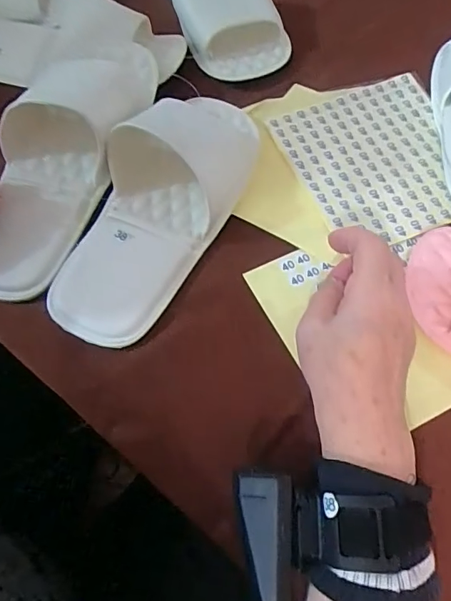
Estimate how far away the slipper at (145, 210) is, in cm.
37.9
